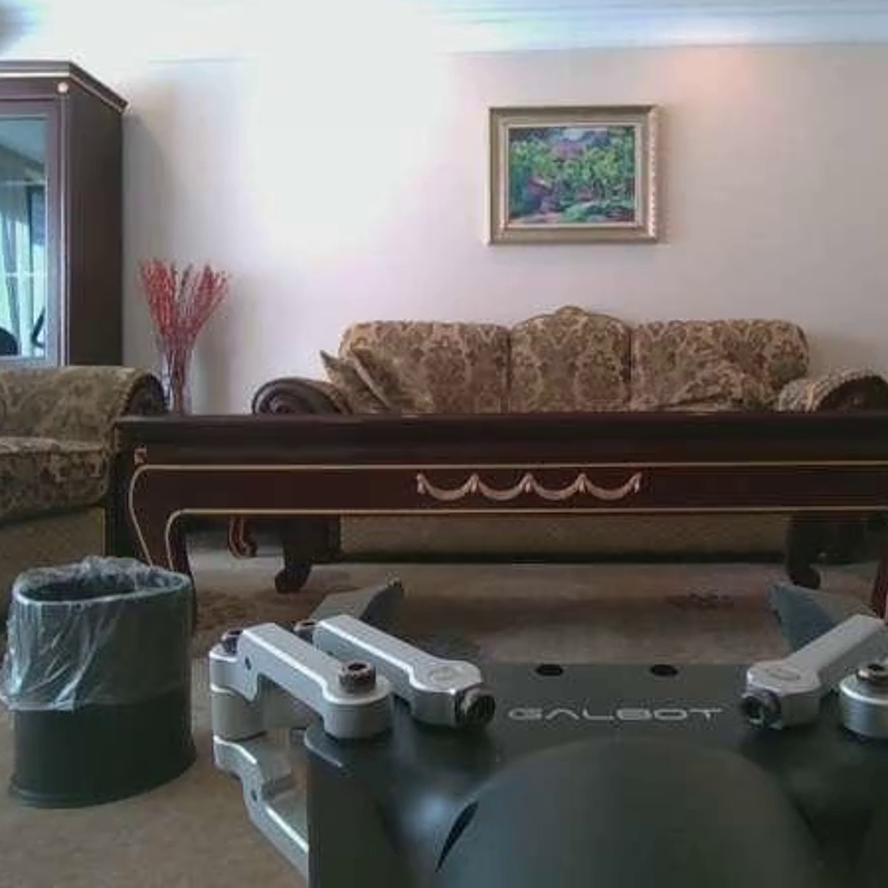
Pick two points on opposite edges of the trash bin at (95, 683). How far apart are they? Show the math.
True span ~ 35.1 cm
Opposite edges: (93, 558), (98, 801)
Apparent span = sqrt((98 - 93)**2 + (801 - 558)**2) = 243 px
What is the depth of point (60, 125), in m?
3.337
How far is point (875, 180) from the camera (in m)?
3.637
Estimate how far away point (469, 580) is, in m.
2.466
